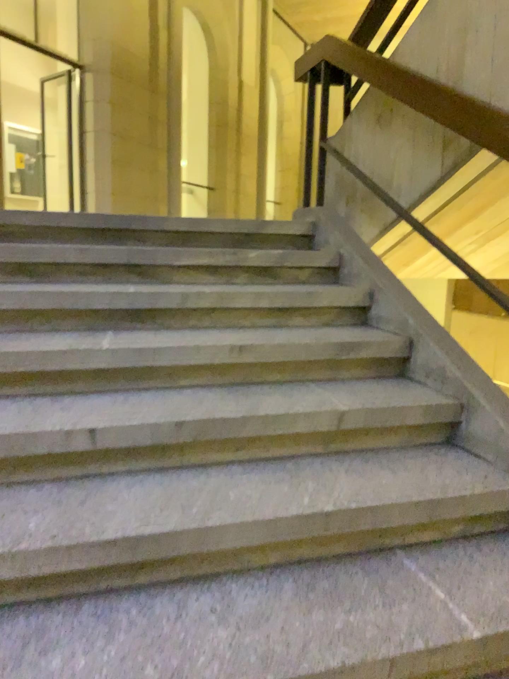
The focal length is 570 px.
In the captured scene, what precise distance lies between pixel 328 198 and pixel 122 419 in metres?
2.17

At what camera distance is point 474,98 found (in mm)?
2092

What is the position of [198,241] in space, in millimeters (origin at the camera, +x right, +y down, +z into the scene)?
(-274, -455, 2855)

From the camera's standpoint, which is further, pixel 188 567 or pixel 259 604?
pixel 188 567

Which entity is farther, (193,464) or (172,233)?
(172,233)

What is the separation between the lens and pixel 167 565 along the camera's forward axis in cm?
135

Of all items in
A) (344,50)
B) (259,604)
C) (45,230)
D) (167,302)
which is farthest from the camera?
(344,50)

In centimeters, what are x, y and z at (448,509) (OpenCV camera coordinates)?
(53, 48, 154)

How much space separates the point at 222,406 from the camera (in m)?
1.79

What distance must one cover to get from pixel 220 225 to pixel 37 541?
2.17 metres

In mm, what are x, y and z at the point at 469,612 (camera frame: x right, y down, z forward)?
(481, 625, 1267)

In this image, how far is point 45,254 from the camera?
235 cm

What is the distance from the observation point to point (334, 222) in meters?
3.14

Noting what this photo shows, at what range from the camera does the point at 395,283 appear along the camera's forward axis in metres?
2.41

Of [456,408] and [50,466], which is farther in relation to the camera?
[456,408]

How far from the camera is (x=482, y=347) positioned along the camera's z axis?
2.03 metres

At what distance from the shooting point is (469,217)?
8.67 ft

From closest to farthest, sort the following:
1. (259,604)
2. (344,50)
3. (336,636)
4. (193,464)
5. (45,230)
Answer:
1. (336,636)
2. (259,604)
3. (193,464)
4. (45,230)
5. (344,50)

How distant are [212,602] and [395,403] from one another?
88 cm

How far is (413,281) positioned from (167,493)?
5.24 feet

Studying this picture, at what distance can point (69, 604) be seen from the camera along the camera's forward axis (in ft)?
4.03

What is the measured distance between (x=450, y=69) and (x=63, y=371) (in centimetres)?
184

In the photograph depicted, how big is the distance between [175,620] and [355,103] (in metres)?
2.82
